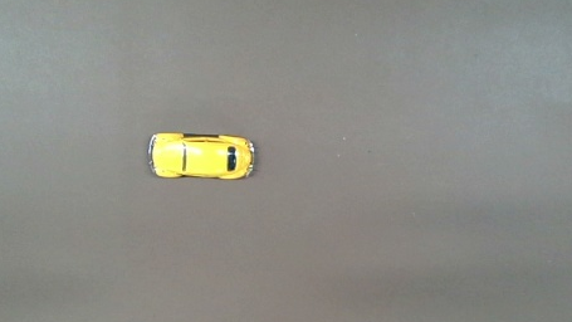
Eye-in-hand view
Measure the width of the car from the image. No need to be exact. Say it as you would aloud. four centimetres
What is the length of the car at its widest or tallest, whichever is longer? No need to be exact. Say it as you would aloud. eleven centimetres
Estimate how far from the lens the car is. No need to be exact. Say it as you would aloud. fifty-one centimetres
